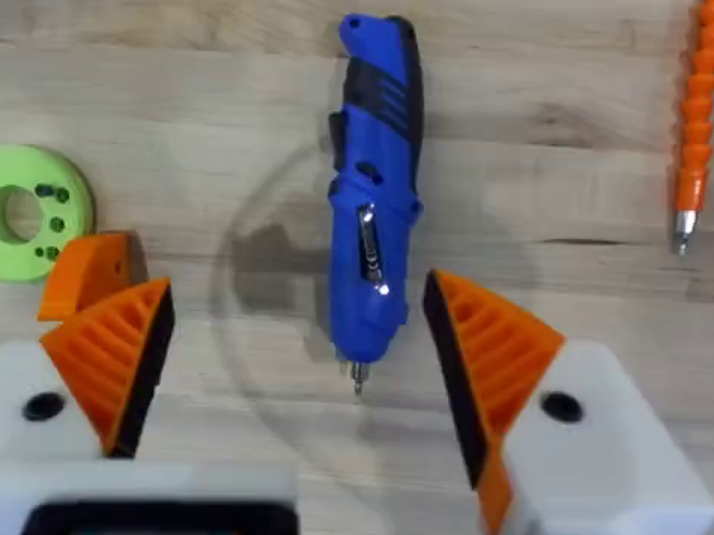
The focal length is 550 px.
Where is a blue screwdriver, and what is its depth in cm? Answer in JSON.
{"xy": [378, 120], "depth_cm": 31.2}
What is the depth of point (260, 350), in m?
0.37
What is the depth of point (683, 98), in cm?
33.5
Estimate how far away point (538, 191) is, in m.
0.35
